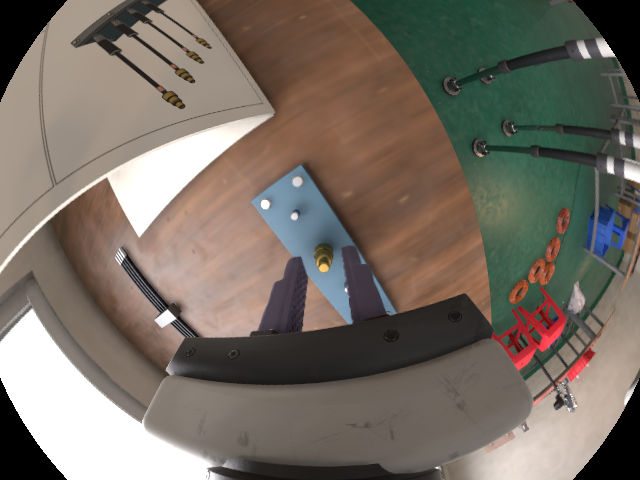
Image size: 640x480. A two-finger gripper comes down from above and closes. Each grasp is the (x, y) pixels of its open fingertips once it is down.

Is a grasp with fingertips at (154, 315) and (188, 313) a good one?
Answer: Yes

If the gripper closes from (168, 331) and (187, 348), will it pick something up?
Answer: No

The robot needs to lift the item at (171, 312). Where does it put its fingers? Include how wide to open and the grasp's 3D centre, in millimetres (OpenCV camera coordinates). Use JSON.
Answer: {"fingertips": [[158, 303], [179, 324]], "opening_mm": 38, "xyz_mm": [-195, 96, 211]}

